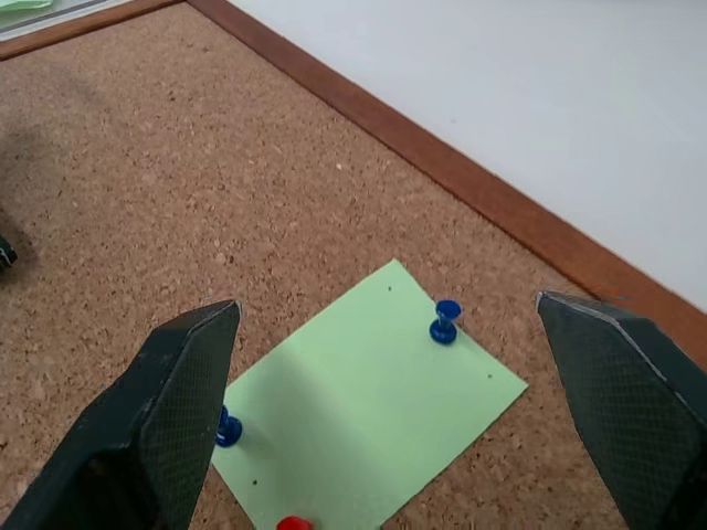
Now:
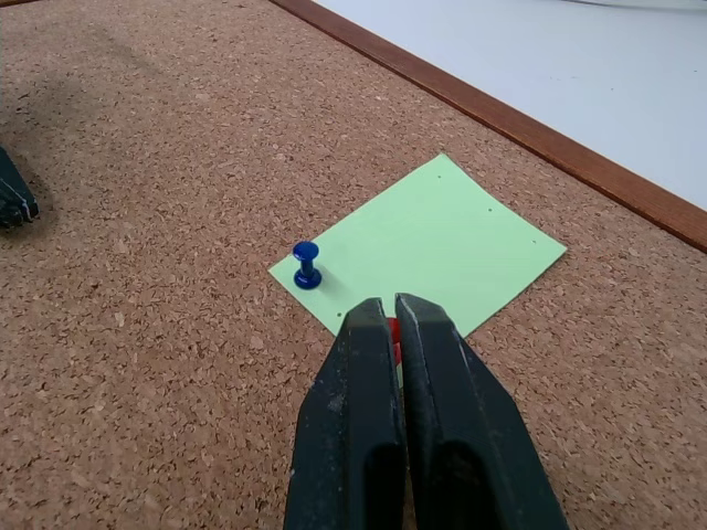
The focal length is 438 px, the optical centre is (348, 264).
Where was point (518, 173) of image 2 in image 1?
[487, 267]
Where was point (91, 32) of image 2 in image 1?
[48, 99]
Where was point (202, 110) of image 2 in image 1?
[146, 197]
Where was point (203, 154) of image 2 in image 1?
[139, 257]
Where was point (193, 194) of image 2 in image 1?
[121, 315]
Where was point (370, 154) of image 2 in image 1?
[319, 247]
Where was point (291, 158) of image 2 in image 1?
[231, 259]
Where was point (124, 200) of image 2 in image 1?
[49, 325]
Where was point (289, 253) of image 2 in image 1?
hidden
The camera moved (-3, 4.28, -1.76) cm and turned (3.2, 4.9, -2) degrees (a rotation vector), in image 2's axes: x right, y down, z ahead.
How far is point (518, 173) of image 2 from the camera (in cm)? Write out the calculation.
Match in image 1: (487, 267)
Lens distortion: small
Without the rotation = (487, 267) rotated by (-3.2, -4.9, 2) degrees = (446, 295)
Disparity in y = 295 − 173 = 122 px
Pixels from centre = 295 − 264 = 31 px
Depth = (focal length × move down − pixels from centre × move ahead) ÷ disparity = (438 × 4.28 − 31 × (-1.76)) ÷ 122 = (1874.64 − (-54.56)) ÷ 122 = 1929.2 ÷ 122 = 15.8 cm
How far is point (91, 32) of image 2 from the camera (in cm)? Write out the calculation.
Match in image 1: (48, 99)
Lens distortion: small
Without the rotation = (48, 99) rotated by (-3.2, -4.9, 2) degrees = (3, 105)
Disparity in x = 3 − 91 = -88 px
Pixels from centre = 3 − 348 = -345 px
Depth = (focal length × move right − pixels from centre × move ahead) ÷ disparity = (438 × (-3) − (-345) × (-1.76)) ÷ (-88) = (-1314 − 607.2) ÷ (-88) = -1921.2 ÷ (-88) = 21.8 cm
